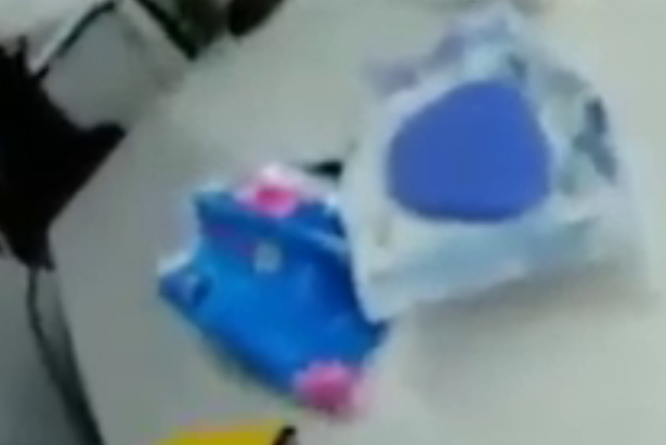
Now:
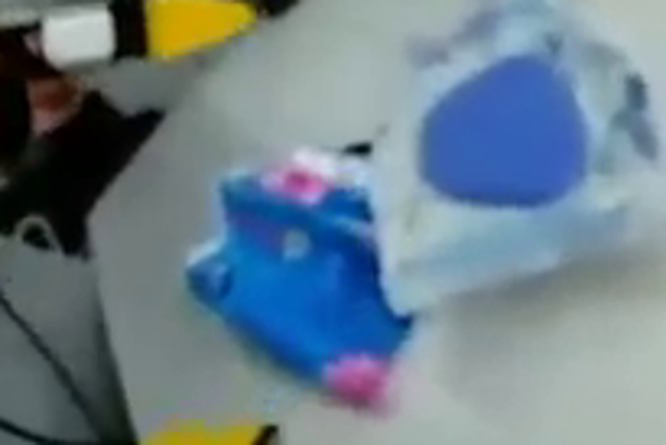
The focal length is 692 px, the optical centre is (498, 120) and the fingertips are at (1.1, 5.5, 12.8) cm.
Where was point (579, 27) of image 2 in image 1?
[543, 54]
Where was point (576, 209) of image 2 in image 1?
[540, 225]
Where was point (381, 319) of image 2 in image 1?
[354, 328]
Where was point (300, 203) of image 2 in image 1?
[272, 216]
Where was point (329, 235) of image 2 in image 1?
[302, 248]
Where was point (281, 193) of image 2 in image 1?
[253, 206]
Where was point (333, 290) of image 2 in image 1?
[306, 300]
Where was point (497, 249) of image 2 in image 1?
[464, 261]
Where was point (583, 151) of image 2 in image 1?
[546, 170]
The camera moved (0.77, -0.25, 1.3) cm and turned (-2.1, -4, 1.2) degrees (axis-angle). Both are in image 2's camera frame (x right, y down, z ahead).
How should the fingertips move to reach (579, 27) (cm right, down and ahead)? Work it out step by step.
Same point in image 1: (543, 54)
Lens distortion: too large to triangulate
Depth ≈ 35.3 cm
Right of the camera = (x - centre x) × depth / focal length = (579 - 498) × 35.3 / 692 = 4.1 cm
Down from the camera = (y - centre y) × depth / focal length = (27 - 120) × 35.3 / 692 = -4.7 cm
From the fingertips = (right, down, depth) - fingertips = (4.1, -4.7, 35.3) - (1.1, 5.5, 12.8) = (3.0, -10.2, 22.5) cm
Between the fingers? no
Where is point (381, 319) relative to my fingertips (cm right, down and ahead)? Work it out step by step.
Same point in image 1: (354, 328)
Lens distortion: too large to triangulate
Depth ≈ 28.3 cm
Right of the camera ≈ -5.0 cm
Down from the camera ≈ 8.5 cm
From the fingertips = (right, down, depth) - fingertips = (-5.0, 8.5, 28.3) - (1.1, 5.5, 12.8) = (-6.1, 3.0, 15.5) cm
Between the fingers? no
